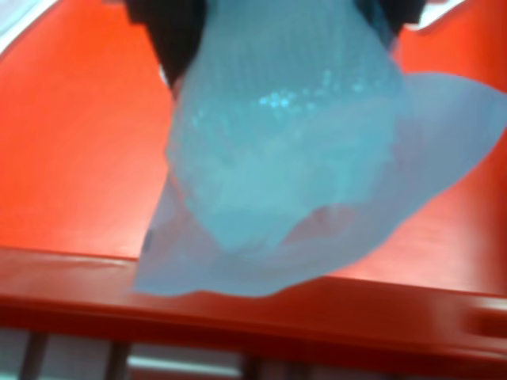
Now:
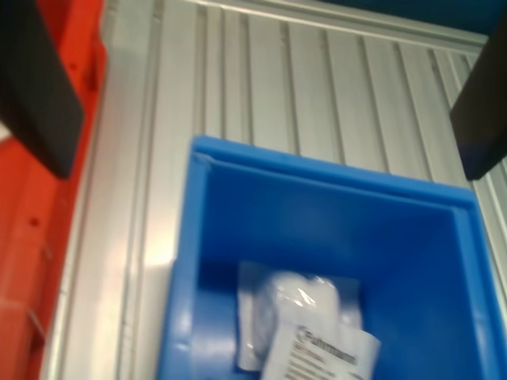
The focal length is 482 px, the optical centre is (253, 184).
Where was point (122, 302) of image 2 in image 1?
out of view
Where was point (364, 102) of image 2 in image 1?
out of view
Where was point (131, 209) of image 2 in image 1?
out of view
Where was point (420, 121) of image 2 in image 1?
out of view
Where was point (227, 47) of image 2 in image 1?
out of view
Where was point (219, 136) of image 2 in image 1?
out of view
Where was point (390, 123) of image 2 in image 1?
out of view
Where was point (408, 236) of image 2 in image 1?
out of view
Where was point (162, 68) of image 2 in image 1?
out of view
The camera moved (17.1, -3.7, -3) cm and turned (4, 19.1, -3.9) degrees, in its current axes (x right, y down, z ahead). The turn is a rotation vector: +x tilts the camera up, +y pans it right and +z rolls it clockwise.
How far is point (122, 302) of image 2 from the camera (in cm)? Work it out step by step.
In image 1: out of view, so can't triangulate
Estimated depth ~ 30.7 cm
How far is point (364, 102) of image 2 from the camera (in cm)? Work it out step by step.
In image 1: out of view, so can't triangulate
Estimated depth ~ 45.0 cm
